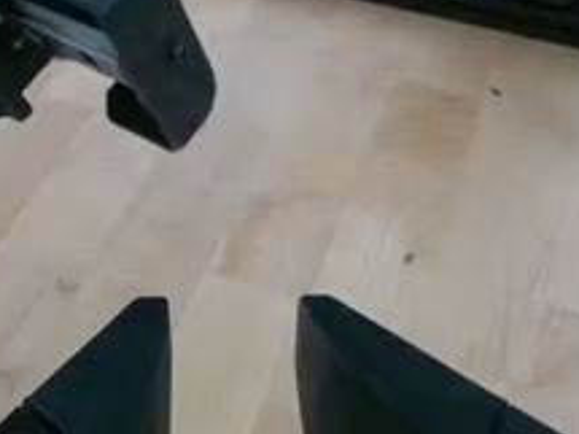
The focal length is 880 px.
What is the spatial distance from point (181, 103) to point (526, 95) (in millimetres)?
321

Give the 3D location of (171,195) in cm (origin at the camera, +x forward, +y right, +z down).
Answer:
(41.1, -5.7, -1.0)

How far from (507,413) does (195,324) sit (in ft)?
0.96

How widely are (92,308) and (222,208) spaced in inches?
3.16

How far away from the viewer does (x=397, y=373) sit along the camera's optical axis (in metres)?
0.09

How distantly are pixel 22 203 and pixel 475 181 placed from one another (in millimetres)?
216

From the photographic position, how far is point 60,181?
412 millimetres

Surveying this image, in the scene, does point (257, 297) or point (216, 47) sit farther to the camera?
point (216, 47)

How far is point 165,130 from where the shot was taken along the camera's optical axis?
0.655ft

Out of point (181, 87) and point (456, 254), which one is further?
point (456, 254)

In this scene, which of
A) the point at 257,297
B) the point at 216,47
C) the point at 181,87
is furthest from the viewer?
the point at 216,47

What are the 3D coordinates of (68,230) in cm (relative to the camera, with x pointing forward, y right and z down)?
(39.1, -10.2, 0.6)

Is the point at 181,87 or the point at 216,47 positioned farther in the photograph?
the point at 216,47

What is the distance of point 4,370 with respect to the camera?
34.0 centimetres

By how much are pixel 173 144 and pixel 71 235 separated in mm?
202

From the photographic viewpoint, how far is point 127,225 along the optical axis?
0.40 m

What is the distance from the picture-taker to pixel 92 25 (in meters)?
0.17

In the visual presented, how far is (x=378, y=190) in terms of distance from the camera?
426 millimetres

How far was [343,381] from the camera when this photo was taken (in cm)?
8.9

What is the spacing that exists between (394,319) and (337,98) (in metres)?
0.14

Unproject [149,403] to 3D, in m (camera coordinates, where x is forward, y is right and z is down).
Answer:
(0.077, -0.013, 0.016)

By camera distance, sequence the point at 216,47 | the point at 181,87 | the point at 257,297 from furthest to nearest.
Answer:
1. the point at 216,47
2. the point at 257,297
3. the point at 181,87

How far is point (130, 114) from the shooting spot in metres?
0.22
